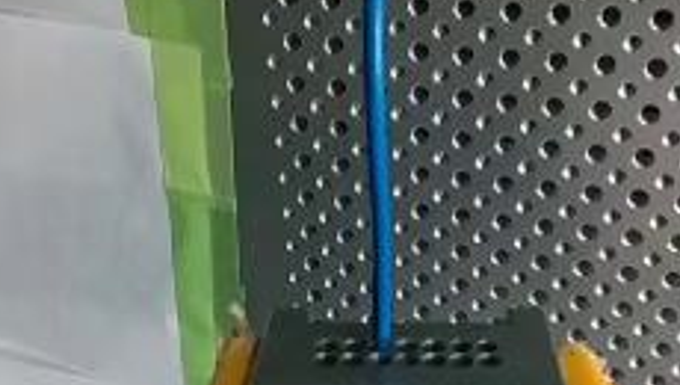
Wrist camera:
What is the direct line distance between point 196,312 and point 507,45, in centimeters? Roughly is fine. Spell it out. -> twenty-four centimetres
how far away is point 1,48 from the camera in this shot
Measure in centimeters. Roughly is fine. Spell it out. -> forty-eight centimetres
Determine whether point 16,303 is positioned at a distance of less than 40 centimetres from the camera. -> no
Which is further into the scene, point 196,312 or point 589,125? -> point 196,312
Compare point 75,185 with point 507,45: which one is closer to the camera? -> point 507,45
